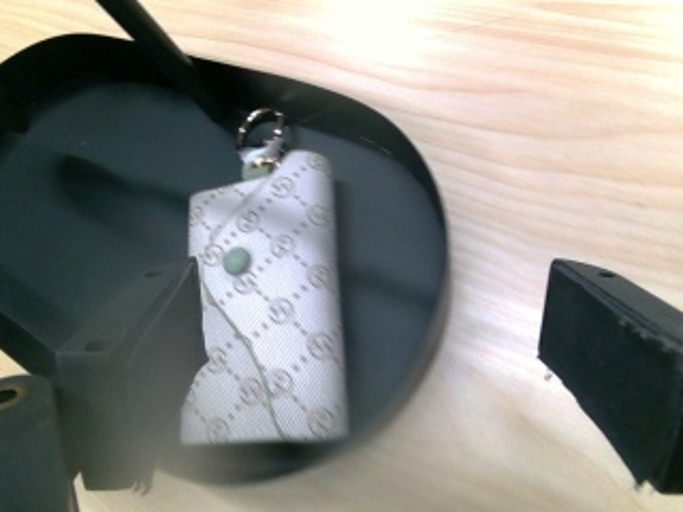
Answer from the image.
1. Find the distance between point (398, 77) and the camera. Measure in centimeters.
21.5 cm
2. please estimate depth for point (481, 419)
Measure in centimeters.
15.7 cm
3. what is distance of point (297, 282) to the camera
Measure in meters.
0.166 m
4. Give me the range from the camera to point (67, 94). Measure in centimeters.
27.5 cm
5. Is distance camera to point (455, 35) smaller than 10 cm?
nope
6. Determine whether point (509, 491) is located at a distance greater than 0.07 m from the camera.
yep
